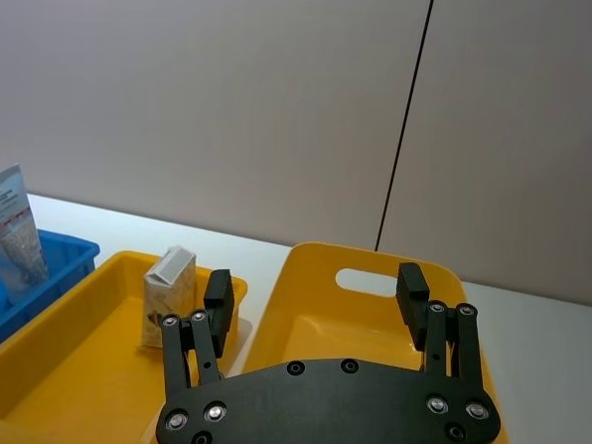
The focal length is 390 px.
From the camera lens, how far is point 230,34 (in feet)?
1.77

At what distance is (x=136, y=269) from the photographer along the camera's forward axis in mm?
502

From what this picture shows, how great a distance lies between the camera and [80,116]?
64.9cm

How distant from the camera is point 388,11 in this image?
0.48 m

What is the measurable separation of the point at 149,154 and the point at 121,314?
28.4 cm

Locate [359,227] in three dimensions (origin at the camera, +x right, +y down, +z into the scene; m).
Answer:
(0.105, 0.010, 0.653)

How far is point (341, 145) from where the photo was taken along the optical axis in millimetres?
587

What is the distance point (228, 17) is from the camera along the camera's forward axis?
0.53m

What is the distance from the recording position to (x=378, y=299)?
503mm

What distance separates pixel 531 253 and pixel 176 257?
0.52 meters

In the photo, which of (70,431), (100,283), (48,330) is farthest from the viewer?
(100,283)

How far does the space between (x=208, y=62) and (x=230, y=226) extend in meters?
0.28

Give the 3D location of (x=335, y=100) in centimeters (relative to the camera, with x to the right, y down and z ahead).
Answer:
(5.6, -17.3, 55.5)

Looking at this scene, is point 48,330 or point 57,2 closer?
point 48,330

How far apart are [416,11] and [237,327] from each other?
45.7cm

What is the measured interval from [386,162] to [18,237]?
488 millimetres

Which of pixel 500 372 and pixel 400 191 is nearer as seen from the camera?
pixel 500 372

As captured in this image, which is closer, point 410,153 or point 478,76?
point 478,76

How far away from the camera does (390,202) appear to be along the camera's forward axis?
0.62 m

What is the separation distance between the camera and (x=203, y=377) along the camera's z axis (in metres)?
0.13

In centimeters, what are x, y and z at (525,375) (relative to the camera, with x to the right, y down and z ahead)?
(29.1, 19.5, 48.9)

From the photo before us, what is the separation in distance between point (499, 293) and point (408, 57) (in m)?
0.41

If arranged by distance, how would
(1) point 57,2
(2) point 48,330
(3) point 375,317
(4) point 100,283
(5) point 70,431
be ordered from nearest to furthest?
(5) point 70,431 < (2) point 48,330 < (4) point 100,283 < (3) point 375,317 < (1) point 57,2
